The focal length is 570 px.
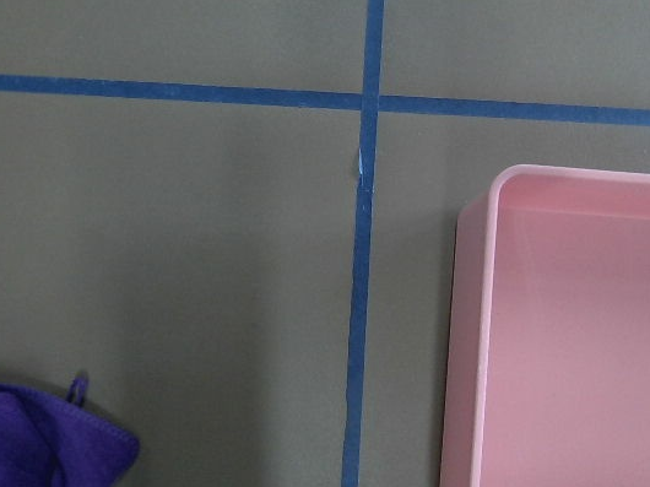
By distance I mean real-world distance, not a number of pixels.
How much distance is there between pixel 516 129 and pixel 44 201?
303 mm

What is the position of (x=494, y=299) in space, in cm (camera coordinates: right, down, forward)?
(10.6, 3.5, 35.2)

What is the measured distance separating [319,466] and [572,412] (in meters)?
0.160

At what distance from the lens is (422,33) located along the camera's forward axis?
36.1 cm

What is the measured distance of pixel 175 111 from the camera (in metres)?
0.362

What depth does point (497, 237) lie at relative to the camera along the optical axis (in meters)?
0.354

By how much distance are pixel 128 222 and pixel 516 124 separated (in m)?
0.255

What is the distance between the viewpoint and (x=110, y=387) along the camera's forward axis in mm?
359

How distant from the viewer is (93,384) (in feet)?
1.177

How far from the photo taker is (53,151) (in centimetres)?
36.3

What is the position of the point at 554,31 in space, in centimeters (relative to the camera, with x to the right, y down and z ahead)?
(14.9, -13.7, 36.0)

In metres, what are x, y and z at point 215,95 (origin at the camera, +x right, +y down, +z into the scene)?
(-0.070, -0.095, 0.362)

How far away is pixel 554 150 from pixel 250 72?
20.1 cm

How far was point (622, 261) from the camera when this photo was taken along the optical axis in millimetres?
349

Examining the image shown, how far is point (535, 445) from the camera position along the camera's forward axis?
1.143 feet

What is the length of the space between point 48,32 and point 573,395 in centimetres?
40.2

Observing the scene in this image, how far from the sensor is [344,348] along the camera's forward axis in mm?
357

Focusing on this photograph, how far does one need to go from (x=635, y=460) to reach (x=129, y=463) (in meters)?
0.311
